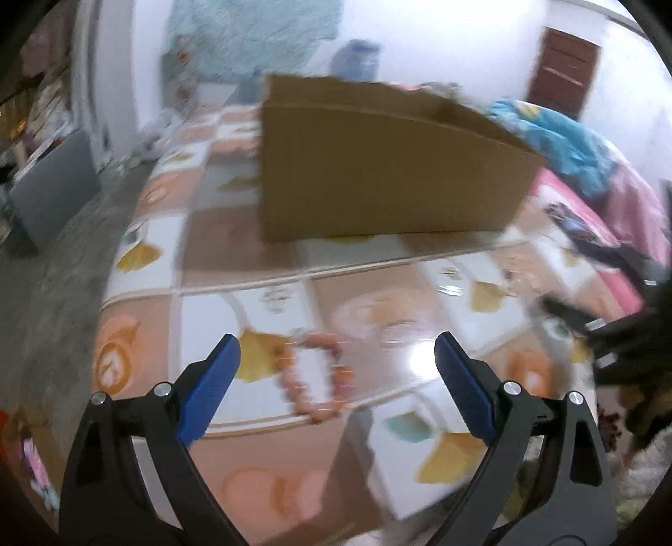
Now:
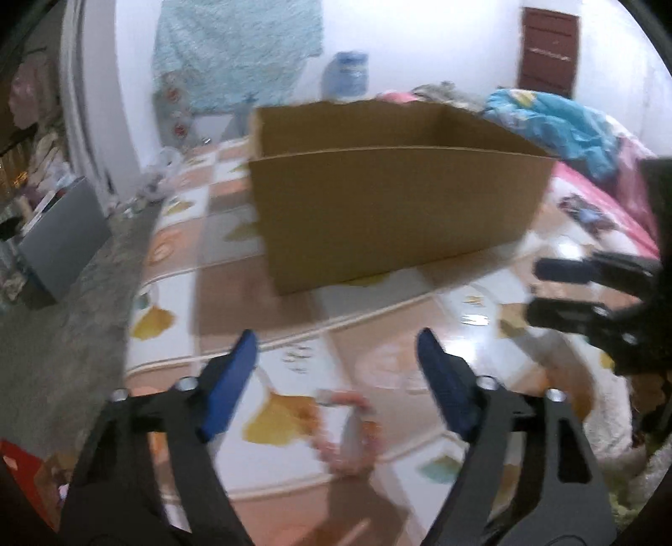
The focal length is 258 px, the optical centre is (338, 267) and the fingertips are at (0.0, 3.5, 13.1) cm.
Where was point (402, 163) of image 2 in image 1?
[405, 134]
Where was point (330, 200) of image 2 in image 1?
[333, 156]
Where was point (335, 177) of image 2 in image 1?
[343, 135]
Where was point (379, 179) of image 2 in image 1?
[381, 145]
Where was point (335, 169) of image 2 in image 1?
[345, 128]
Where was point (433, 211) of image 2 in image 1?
[424, 184]
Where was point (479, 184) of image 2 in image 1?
[471, 168]
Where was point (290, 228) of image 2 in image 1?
[292, 176]
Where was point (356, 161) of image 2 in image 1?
[365, 124]
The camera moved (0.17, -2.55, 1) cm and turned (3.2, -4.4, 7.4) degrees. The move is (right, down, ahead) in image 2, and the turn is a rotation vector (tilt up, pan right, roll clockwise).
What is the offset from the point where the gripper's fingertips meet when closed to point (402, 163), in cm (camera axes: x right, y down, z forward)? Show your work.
Same point in image 1: (405, 134)
Lens distortion: too large to triangulate
Depth ≈ 14.6 cm
Right of the camera ≈ 3.9 cm
Down from the camera ≈ -6.4 cm
From the fingertips = (right, down, depth) − fingertips = (3.9, -6.4, 14.6) − (0.0, 3.5, 13.1) = (3.9, -9.9, 1.5) cm
Would closing now pinch that exact spot? no
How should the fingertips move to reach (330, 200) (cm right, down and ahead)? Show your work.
Same point in image 1: (333, 156)
Lens distortion: too large to triangulate
Depth ≈ 15.4 cm
Right of the camera = (x − centre x) × depth / focal length = (330 − 338) × 15.4 / 258 = -0.5 cm
Down from the camera = (y − centre y) × depth / focal length = (200 − 267) × 15.4 / 258 = -4.0 cm
From the fingertips = (right, down, depth) − fingertips = (-0.5, -4.0, 15.4) − (0.0, 3.5, 13.1) = (-0.5, -7.5, 2.3) cm
Would closing now pinch that exact spot? no
